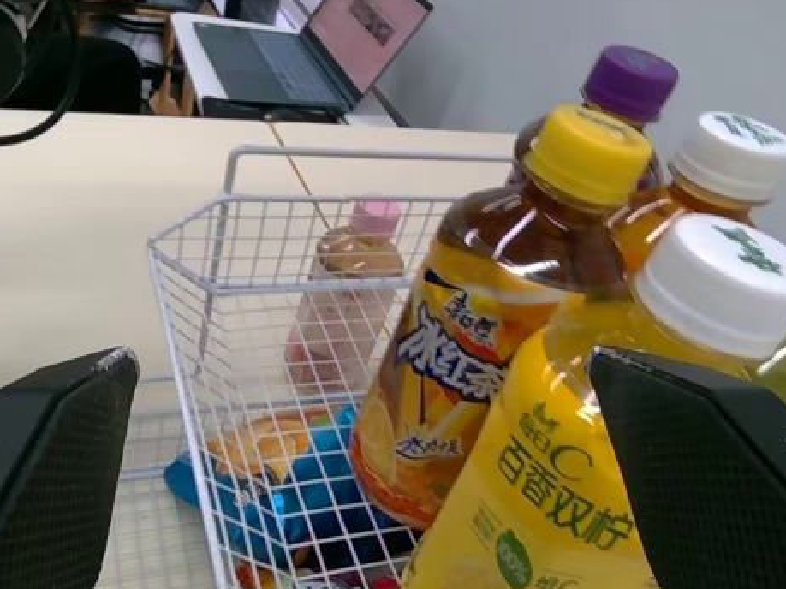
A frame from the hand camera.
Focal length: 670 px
<question>Does the laptop at (322, 67) appear to the left or to the right of the purple cap at (631, 81) in the frame?
(a) right
(b) left</question>
<answer>b</answer>
<question>Relative to where the yellow cap at (589, 156) is, is the pink cap at (375, 218) closer to the lens or farther from it?
(a) farther
(b) closer</question>
<answer>a</answer>
<question>In the wrist camera image, does the yellow cap at (589, 156) need to be moved right or left to be at the pink cap at (375, 218)?
(a) right
(b) left</question>
<answer>b</answer>
<question>The gripper's maximum opening is 0.55 inches. Is the yellow cap at (589, 156) too wide to go between the fingers?
(a) No
(b) Yes</question>
<answer>b</answer>
